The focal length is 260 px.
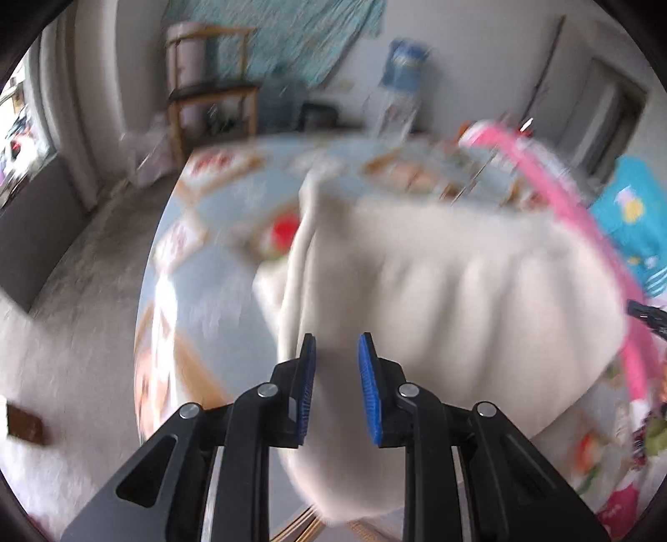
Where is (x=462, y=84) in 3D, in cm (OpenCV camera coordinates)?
(101.0, -153.9, 136.8)

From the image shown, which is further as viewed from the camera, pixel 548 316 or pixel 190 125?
pixel 190 125

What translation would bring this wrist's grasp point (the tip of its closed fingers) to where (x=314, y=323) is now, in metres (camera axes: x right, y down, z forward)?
(-0.012, -0.008, 0.029)

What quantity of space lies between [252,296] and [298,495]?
0.504 feet

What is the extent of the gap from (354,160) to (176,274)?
29.2 cm

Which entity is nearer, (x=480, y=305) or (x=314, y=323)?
(x=314, y=323)

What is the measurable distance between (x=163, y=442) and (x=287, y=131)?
1694mm

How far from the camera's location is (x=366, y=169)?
1.141ft

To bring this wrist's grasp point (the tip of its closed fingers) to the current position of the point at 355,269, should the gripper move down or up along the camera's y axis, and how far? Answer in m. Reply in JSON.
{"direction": "up", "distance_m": 0.044}

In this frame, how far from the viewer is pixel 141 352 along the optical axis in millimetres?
179

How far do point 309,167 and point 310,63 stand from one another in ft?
4.93

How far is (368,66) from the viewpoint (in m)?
1.26

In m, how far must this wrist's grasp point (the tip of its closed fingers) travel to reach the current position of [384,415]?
0.06

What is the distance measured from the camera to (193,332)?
17.3cm

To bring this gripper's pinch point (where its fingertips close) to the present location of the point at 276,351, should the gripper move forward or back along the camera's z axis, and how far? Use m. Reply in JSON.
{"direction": "forward", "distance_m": 0.046}

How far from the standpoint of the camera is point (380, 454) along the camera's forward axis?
11.7cm

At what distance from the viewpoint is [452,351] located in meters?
0.16

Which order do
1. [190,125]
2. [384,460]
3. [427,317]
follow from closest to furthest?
[384,460], [427,317], [190,125]

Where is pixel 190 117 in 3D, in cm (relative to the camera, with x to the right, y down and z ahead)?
(-83.7, -95.3, 110.0)

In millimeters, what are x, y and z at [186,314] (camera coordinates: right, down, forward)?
(-119, 28, 181)

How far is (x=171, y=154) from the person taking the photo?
970 millimetres

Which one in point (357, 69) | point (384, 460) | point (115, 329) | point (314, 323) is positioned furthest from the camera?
point (357, 69)

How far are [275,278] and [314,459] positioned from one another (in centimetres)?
13.7

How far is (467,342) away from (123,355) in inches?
32.18

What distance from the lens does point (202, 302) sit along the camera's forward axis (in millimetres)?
189

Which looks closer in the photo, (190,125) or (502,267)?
(502,267)

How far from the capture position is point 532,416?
0.13 metres
